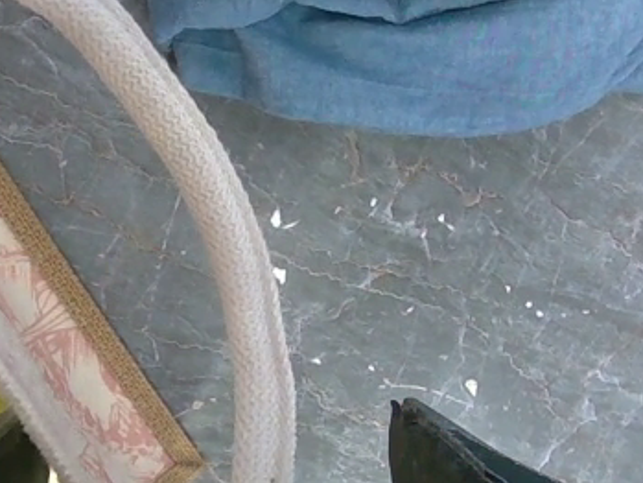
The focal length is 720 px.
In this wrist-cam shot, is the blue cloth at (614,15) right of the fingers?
yep

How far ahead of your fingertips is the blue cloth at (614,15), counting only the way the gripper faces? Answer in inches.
~6 inches

